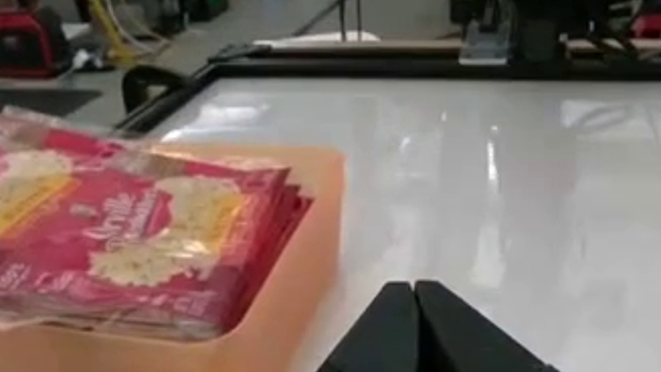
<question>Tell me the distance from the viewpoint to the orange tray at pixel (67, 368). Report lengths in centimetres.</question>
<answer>26.3 centimetres</answer>
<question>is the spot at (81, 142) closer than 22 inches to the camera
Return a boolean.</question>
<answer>true</answer>
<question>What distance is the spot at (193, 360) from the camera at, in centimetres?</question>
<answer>24.2 centimetres</answer>
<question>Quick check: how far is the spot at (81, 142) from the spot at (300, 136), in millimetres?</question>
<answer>222 millimetres</answer>
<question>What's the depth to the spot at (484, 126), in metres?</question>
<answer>0.587 metres</answer>
